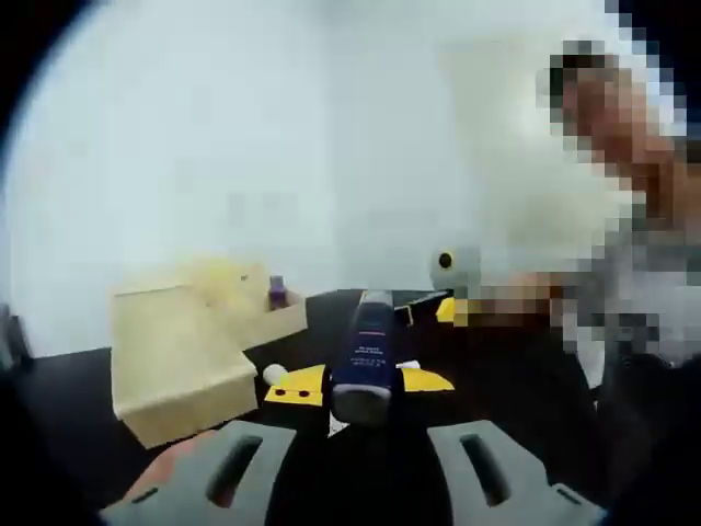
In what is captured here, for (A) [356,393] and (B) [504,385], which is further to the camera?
(B) [504,385]

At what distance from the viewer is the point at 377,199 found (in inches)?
29.72

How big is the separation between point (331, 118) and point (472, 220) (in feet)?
2.155

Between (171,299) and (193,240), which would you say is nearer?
(171,299)

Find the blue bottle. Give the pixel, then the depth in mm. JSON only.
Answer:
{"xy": [367, 349], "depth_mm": 109}

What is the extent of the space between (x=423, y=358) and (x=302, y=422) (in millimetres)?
260

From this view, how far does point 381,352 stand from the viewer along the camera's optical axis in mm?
107

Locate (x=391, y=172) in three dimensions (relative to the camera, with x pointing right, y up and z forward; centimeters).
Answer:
(12.0, 29.5, 71.1)

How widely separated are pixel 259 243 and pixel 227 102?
1.455ft

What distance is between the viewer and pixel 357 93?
2.355 ft

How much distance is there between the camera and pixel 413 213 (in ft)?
2.286

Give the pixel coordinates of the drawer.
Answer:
(175, 367)

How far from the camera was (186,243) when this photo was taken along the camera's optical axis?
0.433 metres

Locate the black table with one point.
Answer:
[66,411]

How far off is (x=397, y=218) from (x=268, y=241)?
0.402 metres

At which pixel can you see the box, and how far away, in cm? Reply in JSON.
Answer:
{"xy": [236, 287], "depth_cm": 43.9}

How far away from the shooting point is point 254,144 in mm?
574

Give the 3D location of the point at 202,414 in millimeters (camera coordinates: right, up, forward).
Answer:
(-124, -123, 127)

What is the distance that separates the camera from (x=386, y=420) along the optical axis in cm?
8.1

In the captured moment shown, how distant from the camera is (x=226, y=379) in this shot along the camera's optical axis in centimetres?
14.3

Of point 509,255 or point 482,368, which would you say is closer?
point 482,368

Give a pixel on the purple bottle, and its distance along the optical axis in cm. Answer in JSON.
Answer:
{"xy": [277, 292], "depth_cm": 42.8}
